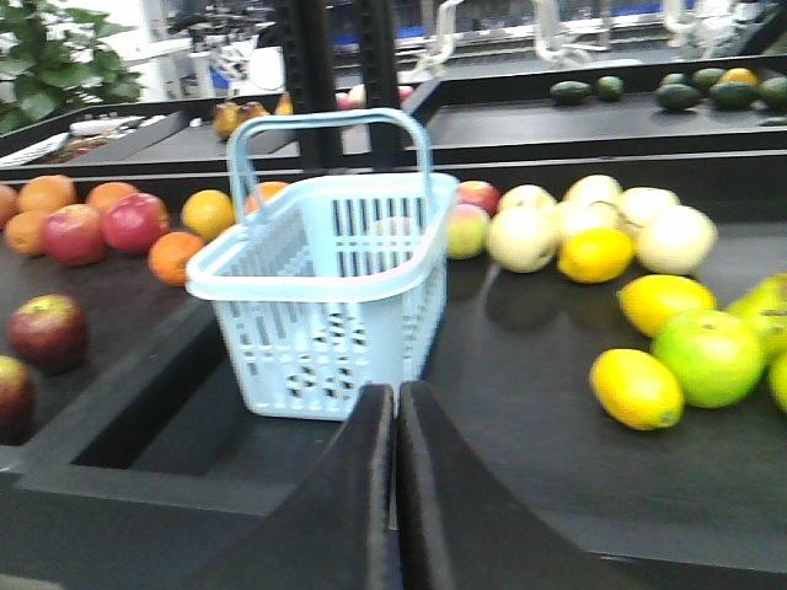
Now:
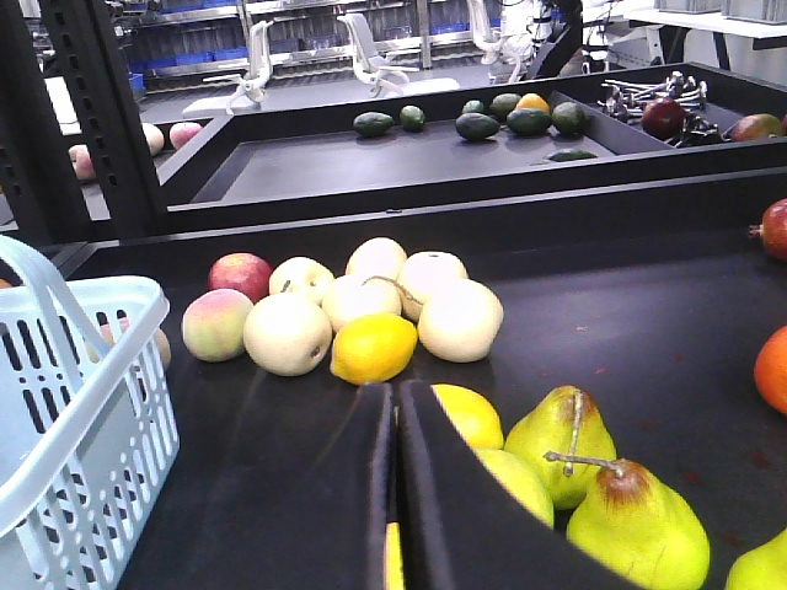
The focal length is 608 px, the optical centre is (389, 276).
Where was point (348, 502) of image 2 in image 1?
on the gripper
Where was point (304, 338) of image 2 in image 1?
[536, 243]
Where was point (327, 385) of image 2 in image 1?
[552, 281]
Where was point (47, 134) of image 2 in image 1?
[326, 80]
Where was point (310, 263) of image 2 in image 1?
[538, 190]
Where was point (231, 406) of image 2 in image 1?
[476, 287]
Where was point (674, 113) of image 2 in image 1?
out of view
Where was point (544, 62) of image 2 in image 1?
[748, 42]
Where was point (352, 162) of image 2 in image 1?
[552, 123]
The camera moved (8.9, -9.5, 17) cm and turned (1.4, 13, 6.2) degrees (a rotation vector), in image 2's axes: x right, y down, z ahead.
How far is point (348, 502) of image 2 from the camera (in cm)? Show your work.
Match in image 1: it moves with the camera, so can't triangulate
Depth ≈ 7.6 cm
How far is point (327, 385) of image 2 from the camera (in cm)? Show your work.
Match in image 1: (552, 281)
Lens distortion: small
Corrected for the turn = (552, 281) rotated by (-1.4, -13, -6.2) degrees = (411, 286)
Disparity in y = 286 - 385 = -99 px
Pixels from centre = 286 - 276 = 10 px
Depth = (focal length · move down - pixels from centre · move ahead) / disparity = (608 · (-9.5) - 10 · 17) / (-99) = (-5776 - 170) / (-99) = -5946 / (-99) = 60.1 cm
